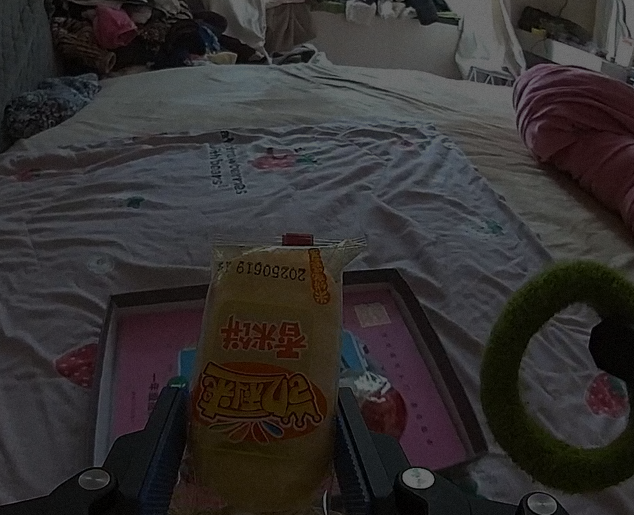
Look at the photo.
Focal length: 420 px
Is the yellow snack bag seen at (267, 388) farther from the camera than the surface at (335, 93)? nope
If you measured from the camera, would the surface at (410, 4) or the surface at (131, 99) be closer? the surface at (131, 99)
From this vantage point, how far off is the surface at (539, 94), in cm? 78.4 cm
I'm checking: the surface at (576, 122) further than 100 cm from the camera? nope
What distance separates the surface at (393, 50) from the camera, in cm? 260.9 cm
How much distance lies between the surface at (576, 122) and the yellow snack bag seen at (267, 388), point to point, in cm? 89.2 cm
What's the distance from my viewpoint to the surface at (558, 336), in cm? 42.8 cm
